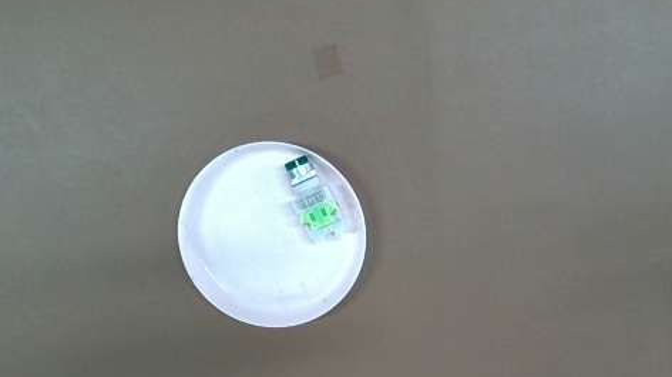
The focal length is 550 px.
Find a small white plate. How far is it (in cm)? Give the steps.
Position in the image: (251, 258)
Edges: (178, 234), (365, 234)
Size in the image = 365 - 178 = 187 px
Real size: about 18.4 cm
Distance from the camera = focal length * real size / size in the image = 550 * 18.4 / 187 = 54.1 cm
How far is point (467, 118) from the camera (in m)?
0.54
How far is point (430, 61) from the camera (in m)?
0.53
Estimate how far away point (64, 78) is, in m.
0.53
